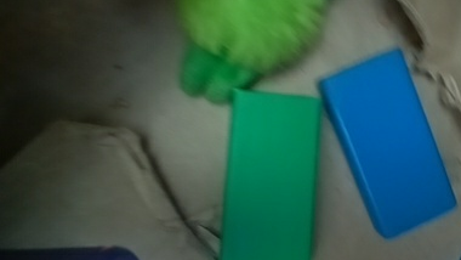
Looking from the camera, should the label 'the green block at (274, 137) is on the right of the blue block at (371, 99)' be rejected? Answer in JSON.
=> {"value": "yes"}
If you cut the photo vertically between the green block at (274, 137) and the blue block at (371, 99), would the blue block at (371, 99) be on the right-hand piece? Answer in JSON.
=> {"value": "yes"}
